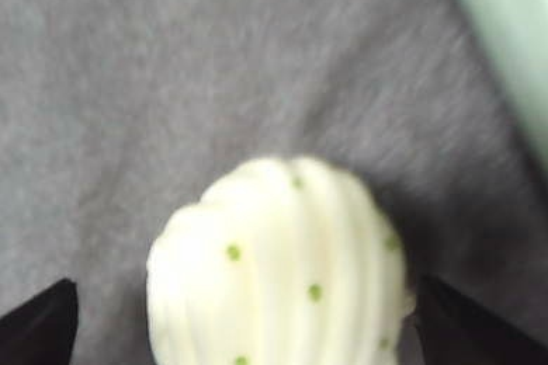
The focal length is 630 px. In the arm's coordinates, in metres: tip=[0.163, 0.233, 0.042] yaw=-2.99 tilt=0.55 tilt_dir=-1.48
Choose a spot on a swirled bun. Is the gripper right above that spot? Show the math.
Swirled bun: pixel (276, 296)
Going straight down, the gripper lands at: (252, 298)
Offset right in the picture ≈ 0.003 m
Offset up in the picture ≈ 0.001 m
Picture right, in the arm's axes = (cos(yaw), sin(yaw)) = (cos(-2.99), sin(-2.99)) = (-0.989, -0.151)
Picture up, in the arm's axes = (-sin(yaw), cos(yaw)) = (0.151, -0.989)
Move = offset right × picture right + offset up × picture up = 0.003 × (-0.989, -0.151) + 0.001 × (0.151, -0.989) = (-0.003, -0.001) m
Target = tip + move = (0.163, 0.233) + (-0.003, -0.001) = (0.160, 0.232) m
Length of the move = √((-0.003)² + (-0.001)²) = 0.003 m
Lined up (within 0.02 m)? 0.003 < 0.02, so yes
